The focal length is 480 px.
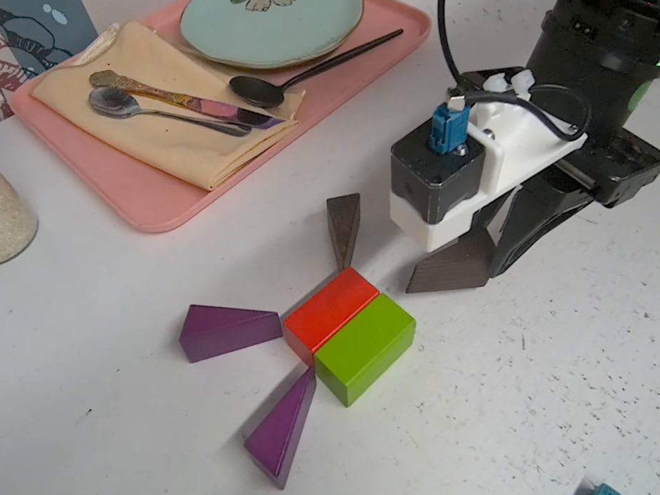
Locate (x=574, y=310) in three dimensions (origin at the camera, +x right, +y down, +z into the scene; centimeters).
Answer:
(16.7, 4.1, 32.9)

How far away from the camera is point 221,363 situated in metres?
0.317

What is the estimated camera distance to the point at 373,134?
17.71 inches

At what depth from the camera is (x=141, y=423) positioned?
294 mm

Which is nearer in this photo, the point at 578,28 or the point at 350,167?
the point at 578,28

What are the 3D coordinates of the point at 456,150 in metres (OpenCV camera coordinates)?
(0.053, -0.038, 0.209)

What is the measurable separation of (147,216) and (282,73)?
0.205 metres

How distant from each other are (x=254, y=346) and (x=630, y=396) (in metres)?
0.239

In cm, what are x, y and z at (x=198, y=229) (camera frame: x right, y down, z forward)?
(-10.6, -1.2, 38.9)

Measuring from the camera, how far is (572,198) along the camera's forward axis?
0.253 meters

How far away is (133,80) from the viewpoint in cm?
50.3

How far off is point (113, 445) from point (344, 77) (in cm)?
37.7

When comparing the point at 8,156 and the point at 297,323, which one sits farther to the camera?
the point at 8,156

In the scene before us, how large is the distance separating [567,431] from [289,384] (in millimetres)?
170

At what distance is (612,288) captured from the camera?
1.107 feet

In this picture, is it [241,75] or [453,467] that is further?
[241,75]

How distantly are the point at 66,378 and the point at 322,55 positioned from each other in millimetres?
381

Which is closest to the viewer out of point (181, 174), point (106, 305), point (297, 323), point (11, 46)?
point (297, 323)

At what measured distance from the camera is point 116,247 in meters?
0.382

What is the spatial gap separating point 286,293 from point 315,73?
0.248 meters

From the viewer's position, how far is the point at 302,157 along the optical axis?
0.437 m

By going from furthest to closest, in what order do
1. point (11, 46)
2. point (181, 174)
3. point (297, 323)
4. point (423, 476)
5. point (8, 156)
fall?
point (11, 46), point (8, 156), point (181, 174), point (297, 323), point (423, 476)

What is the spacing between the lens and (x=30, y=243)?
389mm
